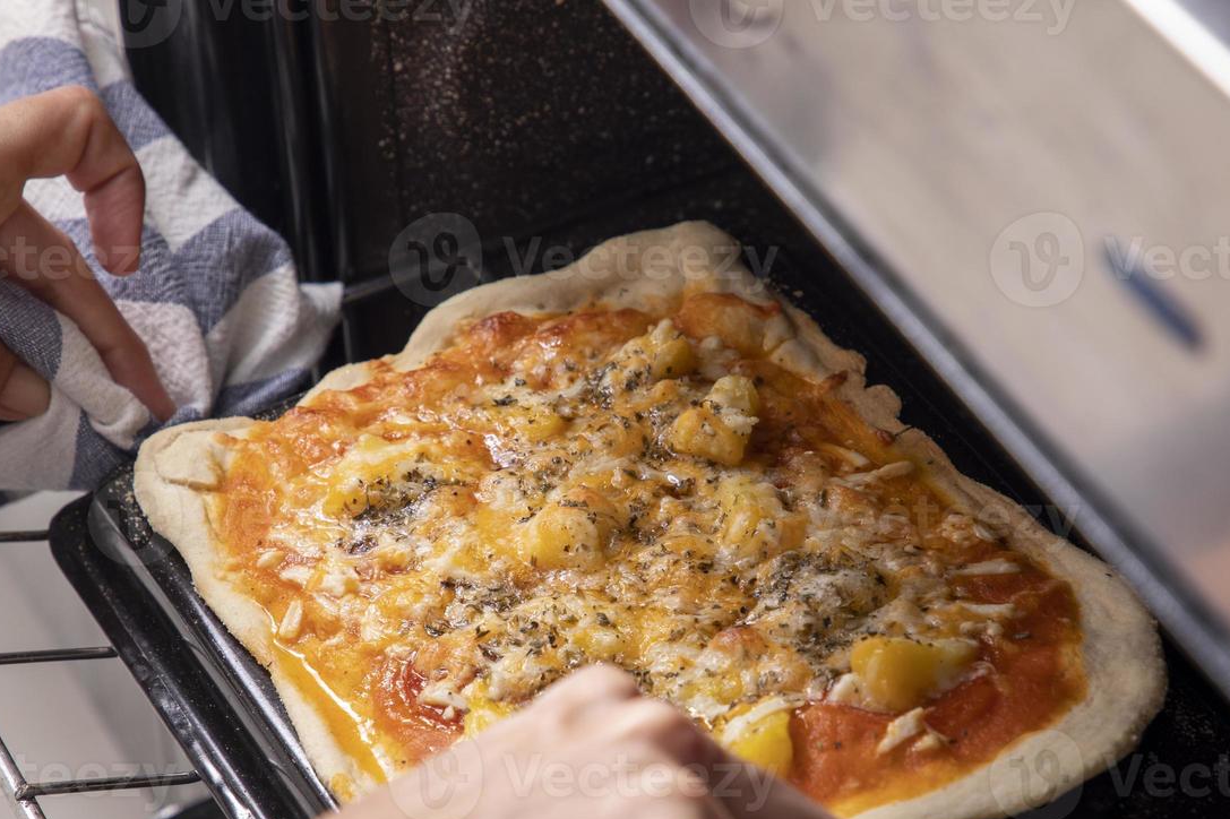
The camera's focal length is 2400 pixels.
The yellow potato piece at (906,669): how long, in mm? 37
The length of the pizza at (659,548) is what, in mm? 343
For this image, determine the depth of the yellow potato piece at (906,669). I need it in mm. 738
